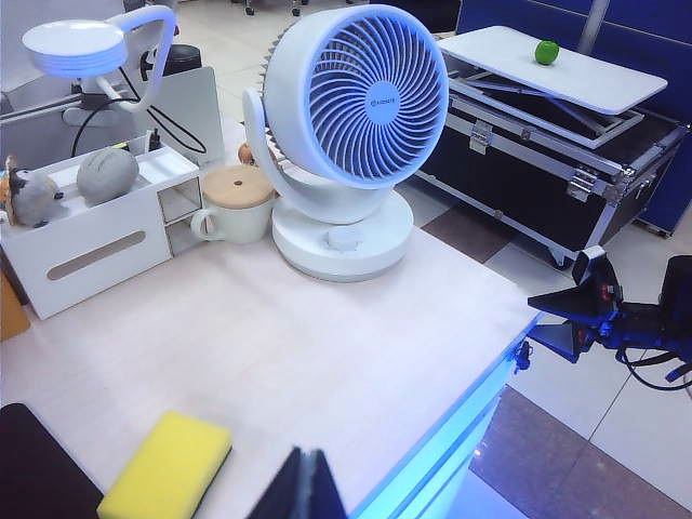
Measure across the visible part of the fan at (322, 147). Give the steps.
Real size ≈ 22.9 cm
Edges: (255, 154), (439, 135)
Size in the image = √((439 − 255)² + (154 − 135)²) = 185 px
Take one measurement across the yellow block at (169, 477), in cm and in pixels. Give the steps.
Real size ≈ 7.1 cm
Edges: (135, 454), (199, 498)
Size in the image = √((199 − 135)² + (498 − 454)²) = 78 px
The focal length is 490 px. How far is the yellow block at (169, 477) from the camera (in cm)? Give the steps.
Depth = focal length × real size ÷ size in the image = 490 × 7.1 ÷ 78 = 44.6 cm
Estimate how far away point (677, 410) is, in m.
1.423
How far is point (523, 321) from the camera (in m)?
0.643
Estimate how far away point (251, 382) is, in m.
0.543
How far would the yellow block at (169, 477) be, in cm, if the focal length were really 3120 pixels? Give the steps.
Depth = focal length × real size ÷ size in the image = 3120 × 7.1 ÷ 78 = 284.0 cm
